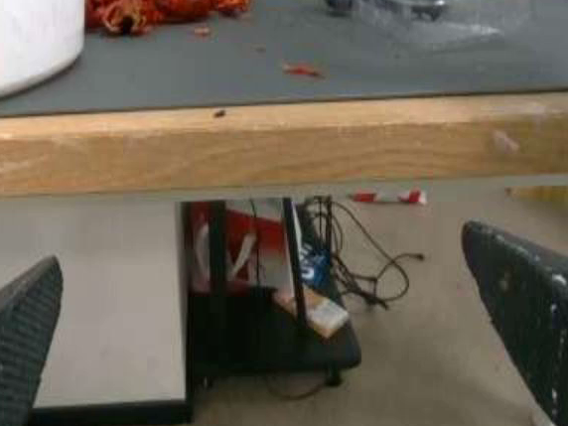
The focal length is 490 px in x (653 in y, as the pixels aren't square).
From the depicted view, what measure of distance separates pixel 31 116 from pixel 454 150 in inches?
7.56

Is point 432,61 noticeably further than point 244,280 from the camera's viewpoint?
No

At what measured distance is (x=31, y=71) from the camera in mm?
231

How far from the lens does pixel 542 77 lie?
0.27 metres

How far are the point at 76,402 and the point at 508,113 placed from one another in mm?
1083

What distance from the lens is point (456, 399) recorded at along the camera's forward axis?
1.24 metres

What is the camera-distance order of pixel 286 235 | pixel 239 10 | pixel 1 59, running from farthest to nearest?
pixel 286 235 > pixel 239 10 > pixel 1 59

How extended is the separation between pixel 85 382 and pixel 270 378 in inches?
18.11

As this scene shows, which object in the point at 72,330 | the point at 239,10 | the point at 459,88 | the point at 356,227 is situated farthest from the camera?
the point at 356,227

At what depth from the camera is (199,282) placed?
1.24 m

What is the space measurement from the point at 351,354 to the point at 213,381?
34.9cm

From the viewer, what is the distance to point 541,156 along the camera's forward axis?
23.2 cm

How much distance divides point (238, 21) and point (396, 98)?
201 mm

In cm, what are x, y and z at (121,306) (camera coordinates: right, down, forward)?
(-34.7, 14.9, 99.4)

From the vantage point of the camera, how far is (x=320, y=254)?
60.56 inches

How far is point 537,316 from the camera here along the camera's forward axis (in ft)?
0.32

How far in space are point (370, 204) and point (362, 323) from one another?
0.64 m

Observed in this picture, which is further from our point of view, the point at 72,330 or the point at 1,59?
the point at 72,330

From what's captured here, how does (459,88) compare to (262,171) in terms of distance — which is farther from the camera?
(459,88)

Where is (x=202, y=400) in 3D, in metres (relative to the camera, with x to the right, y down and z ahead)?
(-0.205, 0.349, 1.180)

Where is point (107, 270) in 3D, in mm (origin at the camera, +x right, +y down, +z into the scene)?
(-366, 89, 962)

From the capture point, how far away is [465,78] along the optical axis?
0.26 m

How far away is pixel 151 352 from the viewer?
41.12 inches
